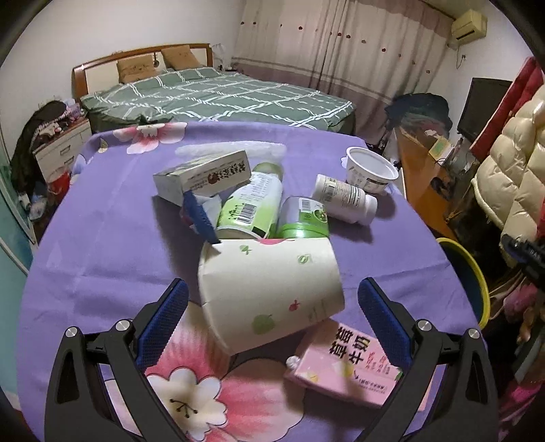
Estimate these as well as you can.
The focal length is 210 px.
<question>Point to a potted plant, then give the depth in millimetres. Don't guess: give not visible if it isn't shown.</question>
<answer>not visible</answer>
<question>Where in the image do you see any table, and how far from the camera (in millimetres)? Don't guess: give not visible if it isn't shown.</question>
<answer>x=102, y=238, 187 mm</answer>
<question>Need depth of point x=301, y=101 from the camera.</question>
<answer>1388 mm.</answer>
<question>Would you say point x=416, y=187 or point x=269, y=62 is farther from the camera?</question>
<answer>Point x=269, y=62.</answer>
